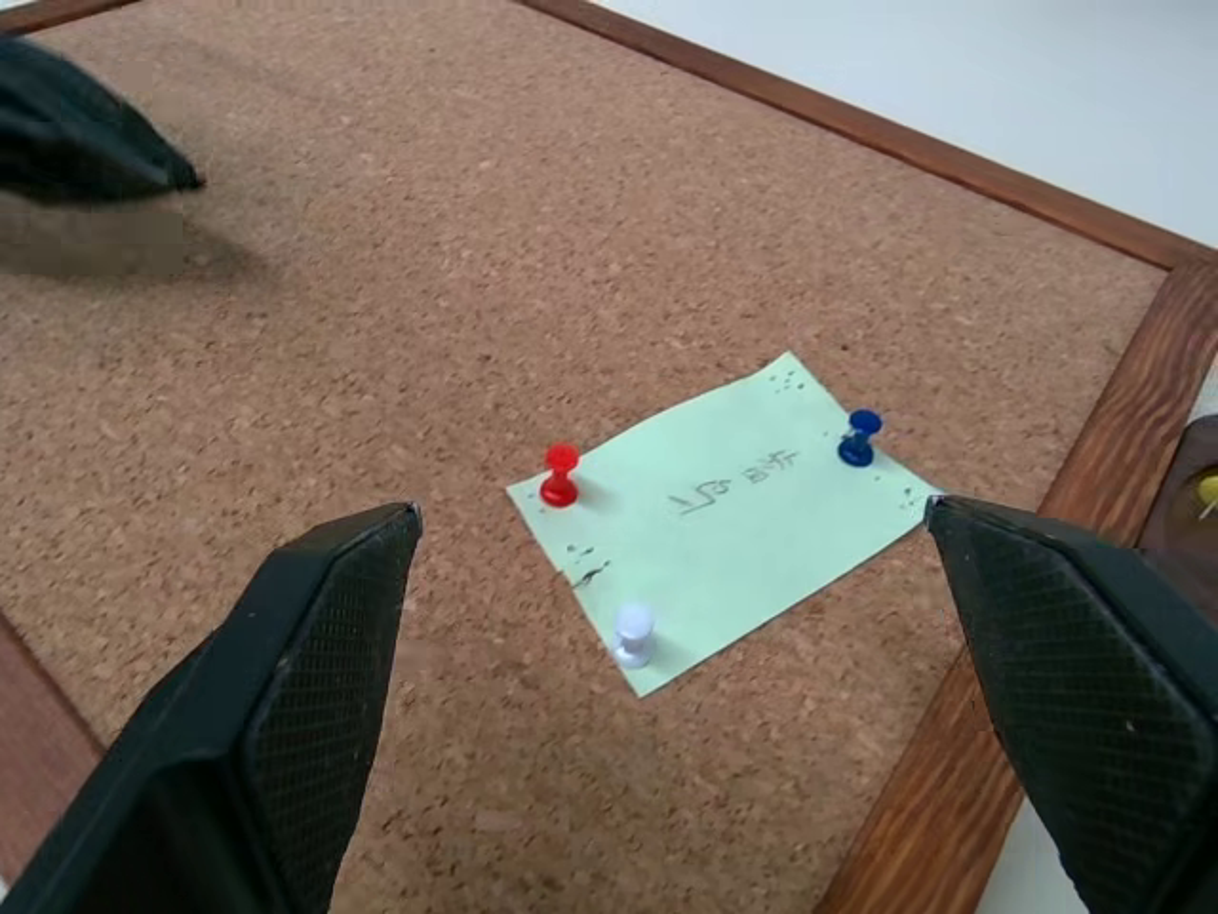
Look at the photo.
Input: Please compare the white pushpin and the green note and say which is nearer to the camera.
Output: the white pushpin
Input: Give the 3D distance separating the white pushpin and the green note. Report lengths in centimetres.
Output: about 3.8cm
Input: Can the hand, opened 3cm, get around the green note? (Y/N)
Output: N
